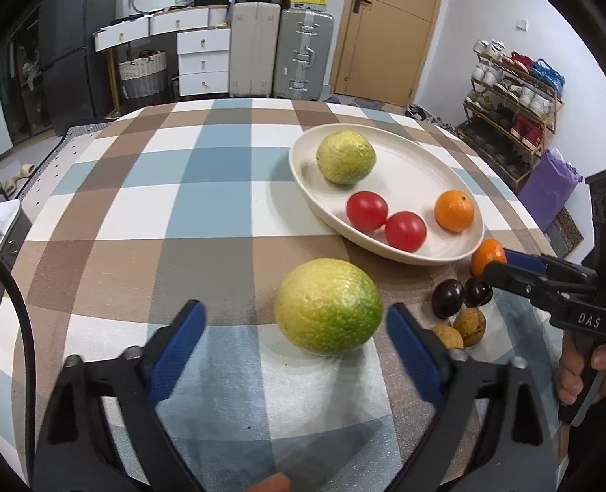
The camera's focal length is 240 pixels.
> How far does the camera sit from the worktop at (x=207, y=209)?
I'd estimate 20.3 cm.
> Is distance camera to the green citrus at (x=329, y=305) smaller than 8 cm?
no
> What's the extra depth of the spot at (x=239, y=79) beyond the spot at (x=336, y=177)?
128.4 cm farther.
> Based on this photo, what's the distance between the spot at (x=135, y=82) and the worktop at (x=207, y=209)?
Approximately 206.5 cm.
